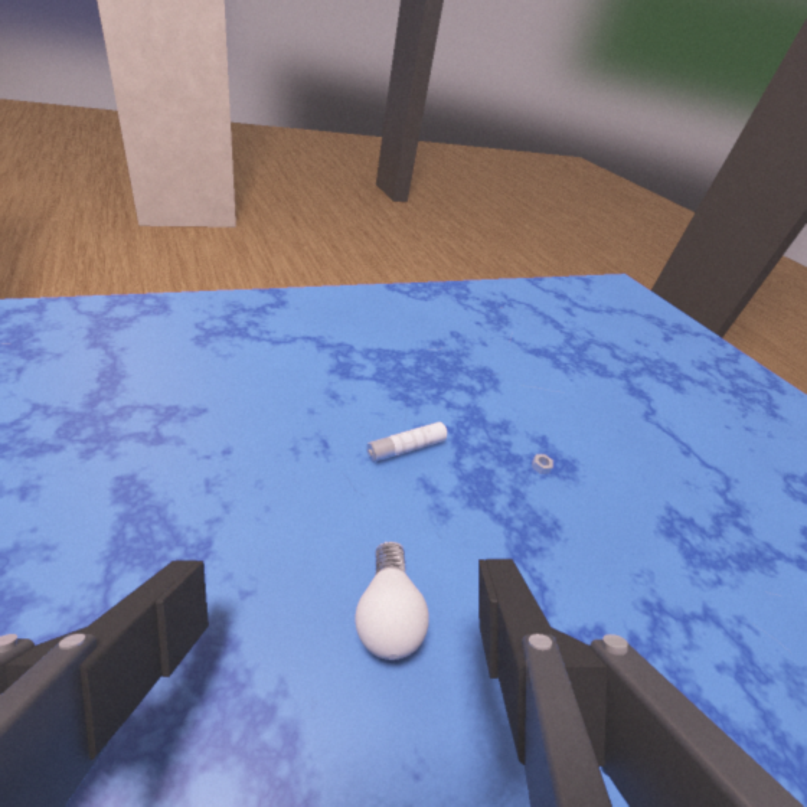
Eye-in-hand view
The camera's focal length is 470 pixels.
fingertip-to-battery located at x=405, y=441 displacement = Right 1.7 centimeters, then up 2.8 centimeters, then forward 10.0 centimeters
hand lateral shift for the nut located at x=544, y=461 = Right 9.2 centimeters
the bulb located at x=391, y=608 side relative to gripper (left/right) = Right
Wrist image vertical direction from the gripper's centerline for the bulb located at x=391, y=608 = Down
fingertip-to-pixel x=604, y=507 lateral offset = Right 12.0 centimeters
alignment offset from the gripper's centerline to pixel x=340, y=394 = Left 2.2 centimeters, then up 4.9 centimeters
